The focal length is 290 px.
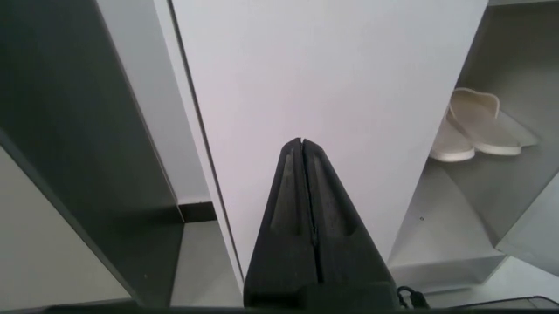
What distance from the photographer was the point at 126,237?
459 millimetres

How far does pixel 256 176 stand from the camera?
1.052 ft

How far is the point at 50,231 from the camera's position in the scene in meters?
0.349

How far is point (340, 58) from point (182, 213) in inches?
24.41

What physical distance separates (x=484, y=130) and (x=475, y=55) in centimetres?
20.5

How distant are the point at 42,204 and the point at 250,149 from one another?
245mm

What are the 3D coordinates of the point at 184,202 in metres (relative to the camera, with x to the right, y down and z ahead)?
(-0.236, 0.104, 0.718)

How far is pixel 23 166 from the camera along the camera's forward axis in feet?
0.929

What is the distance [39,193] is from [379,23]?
37.7cm

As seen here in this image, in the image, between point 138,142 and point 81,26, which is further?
point 138,142

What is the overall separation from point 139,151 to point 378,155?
1.416ft

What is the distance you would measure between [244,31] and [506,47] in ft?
1.610

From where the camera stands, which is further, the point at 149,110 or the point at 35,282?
the point at 149,110

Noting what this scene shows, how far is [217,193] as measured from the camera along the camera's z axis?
331mm

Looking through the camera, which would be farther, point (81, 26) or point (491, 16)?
point (491, 16)

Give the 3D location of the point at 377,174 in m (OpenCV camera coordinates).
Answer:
(0.116, 0.016, 0.335)

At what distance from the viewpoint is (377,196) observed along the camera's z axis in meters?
0.361

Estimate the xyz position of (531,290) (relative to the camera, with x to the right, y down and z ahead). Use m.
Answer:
(0.534, 0.272, 0.598)

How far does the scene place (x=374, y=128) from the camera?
11.42 inches

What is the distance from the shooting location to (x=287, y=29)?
0.723ft

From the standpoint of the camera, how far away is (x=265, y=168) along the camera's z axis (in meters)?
0.314
